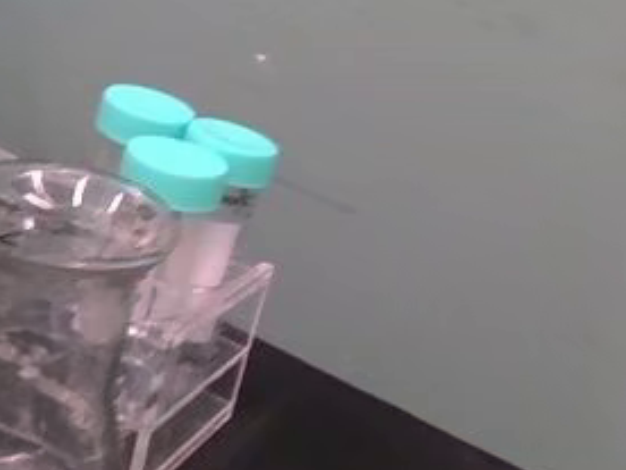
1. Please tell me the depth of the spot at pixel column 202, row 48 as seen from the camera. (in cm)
The spot at pixel column 202, row 48 sits about 73.7 cm away.
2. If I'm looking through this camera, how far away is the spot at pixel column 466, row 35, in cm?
I'd estimate 65.1 cm.
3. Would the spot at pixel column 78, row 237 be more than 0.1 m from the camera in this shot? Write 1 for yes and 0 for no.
1
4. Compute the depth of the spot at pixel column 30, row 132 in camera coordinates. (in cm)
It's about 83.0 cm away.
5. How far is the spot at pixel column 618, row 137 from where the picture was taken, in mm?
Estimated at 628 mm.
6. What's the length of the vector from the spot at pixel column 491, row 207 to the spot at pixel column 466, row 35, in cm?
Just about 13.0 cm.
